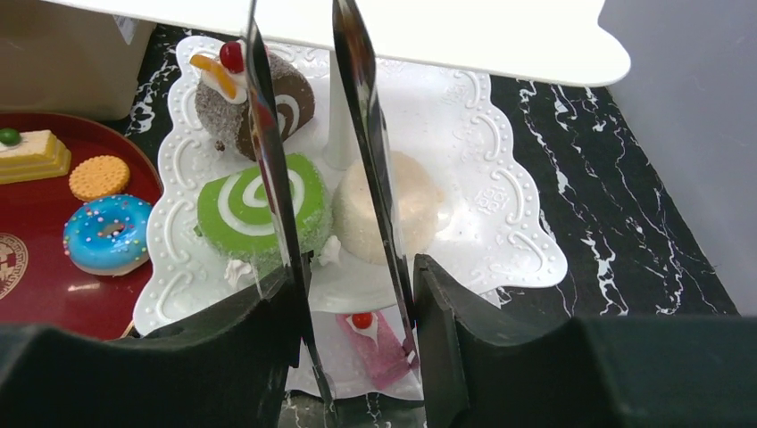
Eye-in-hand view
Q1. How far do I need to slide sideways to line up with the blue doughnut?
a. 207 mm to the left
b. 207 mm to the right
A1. a.

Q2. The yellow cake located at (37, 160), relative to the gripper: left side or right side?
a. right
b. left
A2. b.

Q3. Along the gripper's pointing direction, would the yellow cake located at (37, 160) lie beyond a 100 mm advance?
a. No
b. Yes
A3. b.

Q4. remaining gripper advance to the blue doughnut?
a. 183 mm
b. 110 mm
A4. b.

